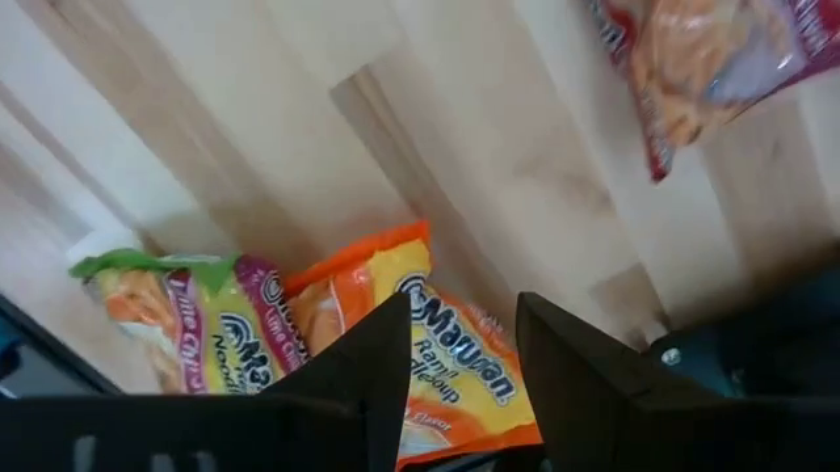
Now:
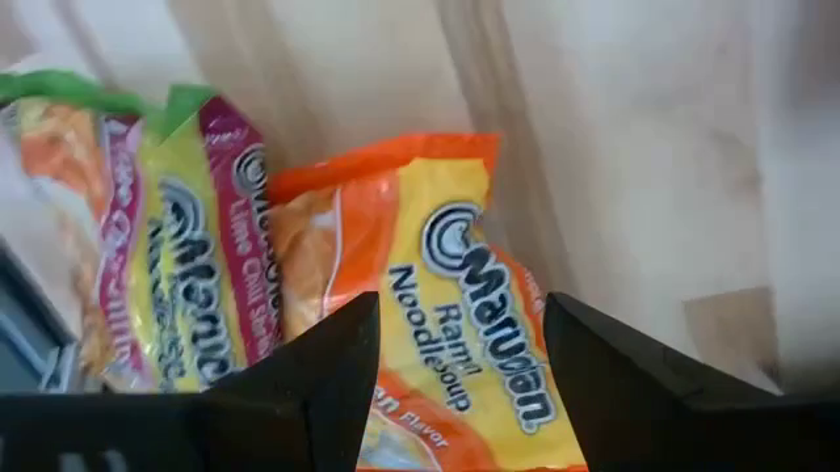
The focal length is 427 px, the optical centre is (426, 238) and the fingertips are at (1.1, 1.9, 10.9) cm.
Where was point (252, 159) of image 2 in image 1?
[271, 281]
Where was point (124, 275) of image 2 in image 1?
[202, 374]
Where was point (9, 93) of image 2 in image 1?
[93, 270]
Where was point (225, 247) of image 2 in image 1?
[268, 340]
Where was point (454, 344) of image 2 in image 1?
[433, 363]
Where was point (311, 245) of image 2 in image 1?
[323, 321]
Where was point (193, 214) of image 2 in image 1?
[246, 330]
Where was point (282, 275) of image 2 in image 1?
[309, 346]
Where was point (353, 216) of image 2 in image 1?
[346, 298]
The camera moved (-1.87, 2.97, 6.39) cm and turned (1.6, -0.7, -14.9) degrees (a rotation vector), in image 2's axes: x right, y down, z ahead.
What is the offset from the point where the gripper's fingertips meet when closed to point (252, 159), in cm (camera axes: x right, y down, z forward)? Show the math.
Same point in image 1: (271, 281)
Lens distortion: small
Corrected for the turn = (271, 281) rotated by (-1.6, 0.7, 14.9) degrees = (269, 252)
Parallax in y = 252 - 159 = 93 px
Pixels from centre = 252 - 238 = 14 px
Depth = (focal length * move down - pixels from centre * move ahead) / parallax = (427 * 2.97 - 14 * 6.39) / 93 = (1268.19 - 89.46) / 93 = 1178.73 / 93 = 12.7 cm
Right of the camera = (x - centre x) * depth / focal length = (252 - 426) * 12.7 / 427 = -5.2 cm
Down from the camera = (y - centre y) * depth / focal length = (159 - 238) * 12.7 / 427 = -2.3 cm
Offset = (right, down, depth) - fingertips = (-5.2, -2.3, 12.7) - (1.1, 1.9, 10.9) = (-6.3, -4.2, 1.8) cm
Between the fingers? no
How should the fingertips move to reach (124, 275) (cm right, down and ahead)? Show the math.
Same point in image 1: (202, 374)
Lens distortion: small
Corrected for the turn = (202, 374) rotated by (-1.6, 0.7, 14.9) degrees = (178, 324)
Parallax in x = 178 - 124 = 54 px
Pixels from centre = 178 - 426 = -248 px
Depth = (focal length * move right - pixels from centre * move ahead) / parallax = (427 * (-1.87) - (-248) * 6.39) / 54 = (-798.49 - (-1584.72)) / 54 = 786.23 / 54 = 14.6 cm
Right of the camera: about -10.5 cm
Down from the camera: about 1.3 cm
Offset = (right, down, depth) - fingertips = (-10.5, 1.3, 14.6) - (1.1, 1.9, 10.9) = (-11.6, -0.6, 3.7) cm
Between the fingers? no
